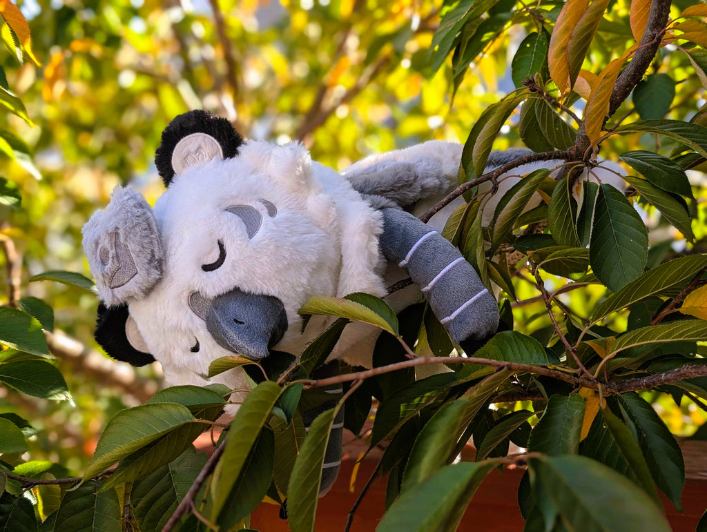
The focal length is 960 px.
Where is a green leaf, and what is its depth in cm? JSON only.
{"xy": [242, 439], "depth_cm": 52.2}
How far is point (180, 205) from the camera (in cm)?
68.6
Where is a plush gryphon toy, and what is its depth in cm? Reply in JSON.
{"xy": [274, 252], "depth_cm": 64.9}
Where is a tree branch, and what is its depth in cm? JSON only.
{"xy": [491, 178], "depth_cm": 70.5}
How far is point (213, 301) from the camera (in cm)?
65.1
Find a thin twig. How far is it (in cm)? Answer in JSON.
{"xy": [450, 359], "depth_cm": 55.2}
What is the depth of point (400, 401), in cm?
64.2
